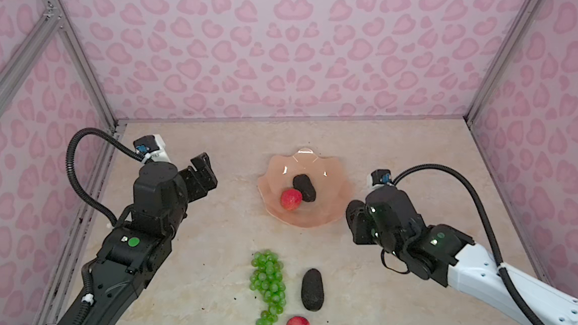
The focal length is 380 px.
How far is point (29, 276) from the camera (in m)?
0.876
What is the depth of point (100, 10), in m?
0.983
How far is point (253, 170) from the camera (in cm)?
110.2
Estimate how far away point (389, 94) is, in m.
1.201
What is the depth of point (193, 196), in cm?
69.1
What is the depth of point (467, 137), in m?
1.194
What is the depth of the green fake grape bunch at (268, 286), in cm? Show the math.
Edge pixels: (262, 251), (273, 322)
True size ≈ 15.5 cm
Size in the image = sqrt((273 - 262)^2 + (322 - 251)^2) = 72 px
Distance from the camera = focal length * true size / size in the image = 380 * 15.5 / 72 = 81.8 cm
